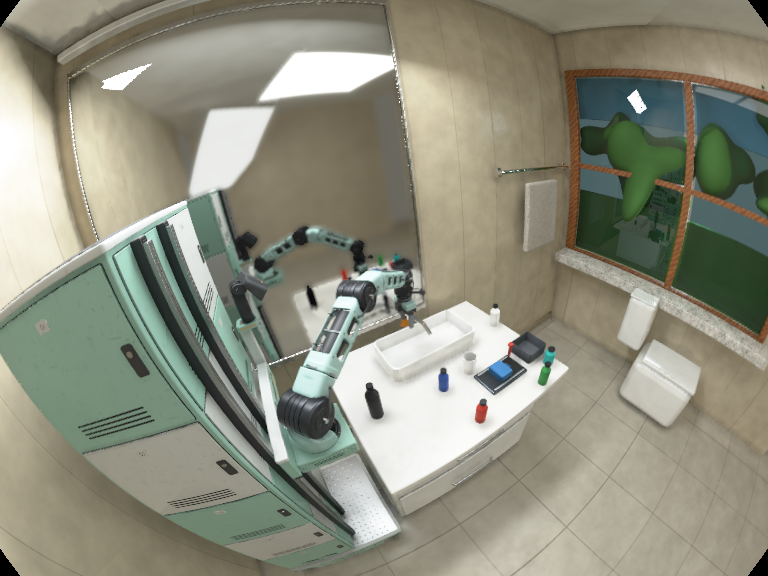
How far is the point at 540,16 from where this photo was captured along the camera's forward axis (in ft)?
3.436

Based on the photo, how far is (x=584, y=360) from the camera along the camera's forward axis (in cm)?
195.0

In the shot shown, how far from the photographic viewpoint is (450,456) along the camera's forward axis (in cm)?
84.4

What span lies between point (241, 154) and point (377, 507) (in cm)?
178.5

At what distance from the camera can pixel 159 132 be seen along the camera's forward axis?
2.315ft

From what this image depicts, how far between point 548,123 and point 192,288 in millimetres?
2337

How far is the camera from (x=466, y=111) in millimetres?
1291

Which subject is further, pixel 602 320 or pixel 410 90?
pixel 602 320

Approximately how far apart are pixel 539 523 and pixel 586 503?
0.325 m

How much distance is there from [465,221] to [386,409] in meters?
1.125

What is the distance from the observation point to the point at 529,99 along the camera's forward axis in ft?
4.731

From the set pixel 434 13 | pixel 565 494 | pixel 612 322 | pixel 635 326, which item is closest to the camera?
pixel 434 13

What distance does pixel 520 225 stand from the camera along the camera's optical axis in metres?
1.825

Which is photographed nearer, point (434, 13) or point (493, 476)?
point (434, 13)

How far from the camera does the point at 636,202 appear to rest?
1.280m

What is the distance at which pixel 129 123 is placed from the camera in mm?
619

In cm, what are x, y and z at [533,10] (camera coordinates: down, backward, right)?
(-182.6, -98.7, 98.4)

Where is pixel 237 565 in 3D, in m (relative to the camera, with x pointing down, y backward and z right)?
(1.402, -0.764, -0.740)

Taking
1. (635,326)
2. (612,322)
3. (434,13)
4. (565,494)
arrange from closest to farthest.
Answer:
(434,13)
(565,494)
(635,326)
(612,322)

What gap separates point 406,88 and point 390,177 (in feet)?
1.543

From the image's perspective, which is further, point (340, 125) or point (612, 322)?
point (612, 322)

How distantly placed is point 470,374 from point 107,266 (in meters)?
1.261

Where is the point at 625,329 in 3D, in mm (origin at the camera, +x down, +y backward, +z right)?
(301, -1480, 1749)
